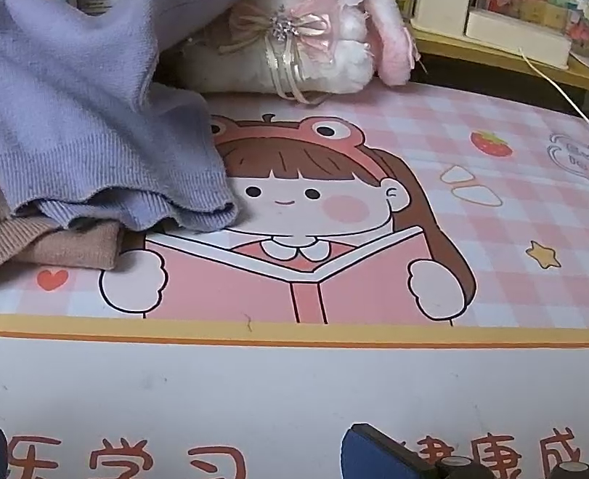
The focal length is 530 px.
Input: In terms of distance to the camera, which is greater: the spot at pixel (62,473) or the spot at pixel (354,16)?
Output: spot at pixel (354,16)
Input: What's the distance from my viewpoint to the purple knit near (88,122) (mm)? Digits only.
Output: 291
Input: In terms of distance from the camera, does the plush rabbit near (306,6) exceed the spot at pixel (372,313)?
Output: Yes.
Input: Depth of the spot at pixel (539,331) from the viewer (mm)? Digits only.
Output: 277
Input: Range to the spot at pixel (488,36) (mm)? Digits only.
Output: 528
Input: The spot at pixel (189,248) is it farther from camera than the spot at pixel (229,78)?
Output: No.
